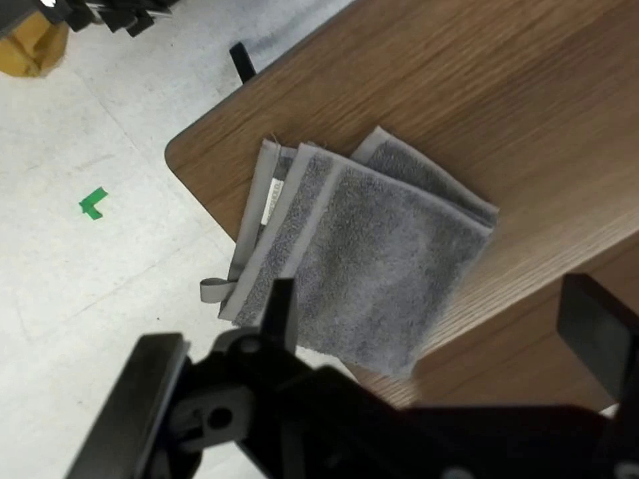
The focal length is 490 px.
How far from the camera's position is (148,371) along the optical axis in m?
0.104

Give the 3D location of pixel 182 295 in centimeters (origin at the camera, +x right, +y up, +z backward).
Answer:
(-30.5, -12.4, -111.1)

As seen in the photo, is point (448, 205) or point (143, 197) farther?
point (143, 197)

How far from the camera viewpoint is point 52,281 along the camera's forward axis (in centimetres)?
110.0

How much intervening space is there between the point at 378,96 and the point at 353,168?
56 millimetres

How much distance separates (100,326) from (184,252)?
10.90 inches

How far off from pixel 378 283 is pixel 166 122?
28.40 inches

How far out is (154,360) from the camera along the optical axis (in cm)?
10.7

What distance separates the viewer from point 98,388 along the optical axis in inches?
47.75

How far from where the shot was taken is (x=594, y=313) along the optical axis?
0.441ft

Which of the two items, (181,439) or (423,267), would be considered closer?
(181,439)

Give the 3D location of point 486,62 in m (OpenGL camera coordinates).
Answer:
(0.120, 0.127, -0.344)

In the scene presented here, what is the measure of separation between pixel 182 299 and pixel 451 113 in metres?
0.889

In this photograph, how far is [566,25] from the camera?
1.091 ft

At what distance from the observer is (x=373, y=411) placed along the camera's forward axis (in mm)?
84

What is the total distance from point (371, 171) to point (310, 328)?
137mm

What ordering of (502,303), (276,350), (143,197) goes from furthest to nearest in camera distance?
(143,197) → (502,303) → (276,350)

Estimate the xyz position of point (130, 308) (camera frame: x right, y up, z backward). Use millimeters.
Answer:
(-423, -155, -1126)

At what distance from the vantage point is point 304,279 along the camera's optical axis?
382mm

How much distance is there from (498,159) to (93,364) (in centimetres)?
111.3

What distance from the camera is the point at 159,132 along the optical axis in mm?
976

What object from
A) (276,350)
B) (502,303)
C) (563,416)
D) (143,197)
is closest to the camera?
(563,416)

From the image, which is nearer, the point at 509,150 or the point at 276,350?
the point at 276,350
